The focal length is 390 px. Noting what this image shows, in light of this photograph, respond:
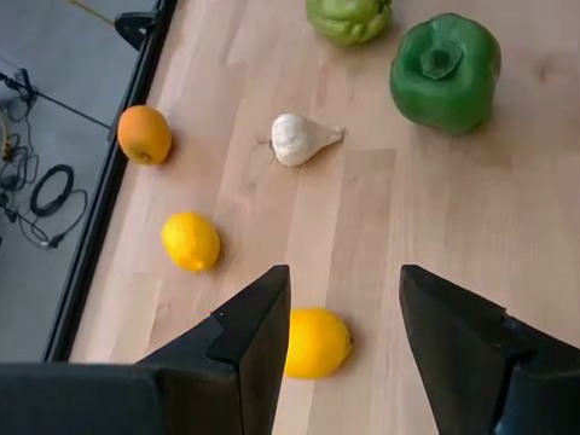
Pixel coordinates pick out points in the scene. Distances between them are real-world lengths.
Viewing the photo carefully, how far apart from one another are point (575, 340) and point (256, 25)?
46.1 centimetres

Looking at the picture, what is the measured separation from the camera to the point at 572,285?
25.4 centimetres

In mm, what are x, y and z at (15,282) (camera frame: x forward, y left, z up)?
(2072, 1414, -334)

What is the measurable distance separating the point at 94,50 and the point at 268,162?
257.1 cm

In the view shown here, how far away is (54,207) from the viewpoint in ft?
6.912

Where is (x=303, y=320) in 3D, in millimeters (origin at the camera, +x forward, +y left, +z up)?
(290, -11, -77)

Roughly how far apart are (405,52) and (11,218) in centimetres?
259.4

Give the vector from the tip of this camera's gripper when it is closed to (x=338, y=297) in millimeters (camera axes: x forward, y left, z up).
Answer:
(219, -26, -47)

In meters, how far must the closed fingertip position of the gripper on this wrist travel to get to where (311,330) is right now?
0.186

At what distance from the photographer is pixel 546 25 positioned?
1.048ft

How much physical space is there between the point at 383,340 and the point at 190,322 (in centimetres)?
19.4

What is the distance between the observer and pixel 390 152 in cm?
34.8

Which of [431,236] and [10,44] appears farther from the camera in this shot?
[10,44]

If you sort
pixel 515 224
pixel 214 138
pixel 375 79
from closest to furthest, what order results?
pixel 515 224
pixel 375 79
pixel 214 138

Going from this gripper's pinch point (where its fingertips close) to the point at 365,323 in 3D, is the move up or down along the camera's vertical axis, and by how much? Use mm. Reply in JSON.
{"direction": "down", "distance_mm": 65}

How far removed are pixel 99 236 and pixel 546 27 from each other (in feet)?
1.690

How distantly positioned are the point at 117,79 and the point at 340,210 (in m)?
2.276

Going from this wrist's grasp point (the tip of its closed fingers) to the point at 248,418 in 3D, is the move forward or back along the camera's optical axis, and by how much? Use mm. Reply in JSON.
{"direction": "back", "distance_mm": 44}

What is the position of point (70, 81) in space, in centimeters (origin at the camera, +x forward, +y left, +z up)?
(248.5, 135.3, 84.1)

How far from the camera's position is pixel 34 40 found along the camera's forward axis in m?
2.903

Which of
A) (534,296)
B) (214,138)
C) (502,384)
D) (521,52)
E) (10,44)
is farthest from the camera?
(10,44)

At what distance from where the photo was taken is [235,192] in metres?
0.418

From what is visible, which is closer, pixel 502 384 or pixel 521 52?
pixel 502 384

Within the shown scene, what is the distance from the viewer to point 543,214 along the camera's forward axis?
10.87 inches

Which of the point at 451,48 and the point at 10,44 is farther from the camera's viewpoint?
the point at 10,44

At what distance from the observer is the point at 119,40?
2.382 m

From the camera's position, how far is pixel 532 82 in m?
0.310
